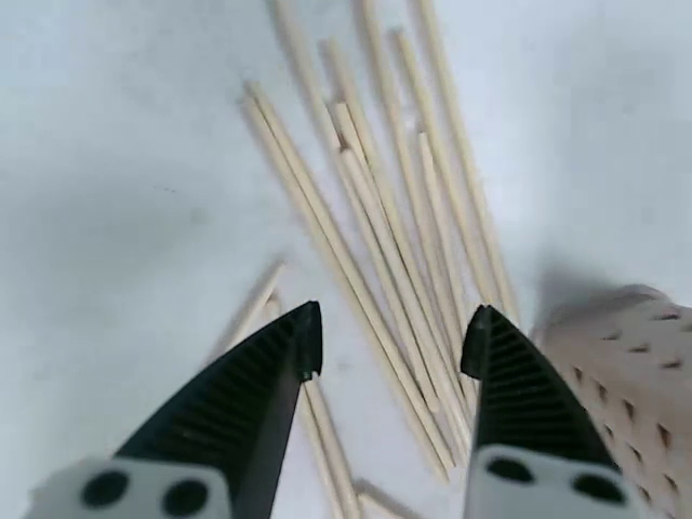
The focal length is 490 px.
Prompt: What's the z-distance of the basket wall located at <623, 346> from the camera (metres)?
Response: 0.195 m

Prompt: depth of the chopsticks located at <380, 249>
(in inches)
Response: 8.4 in

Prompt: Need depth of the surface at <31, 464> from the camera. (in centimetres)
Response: 21.1 cm

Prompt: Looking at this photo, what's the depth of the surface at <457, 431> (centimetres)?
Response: 22.7 cm

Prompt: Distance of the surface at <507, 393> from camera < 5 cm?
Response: no

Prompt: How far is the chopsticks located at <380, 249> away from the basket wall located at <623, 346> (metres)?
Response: 0.103 m

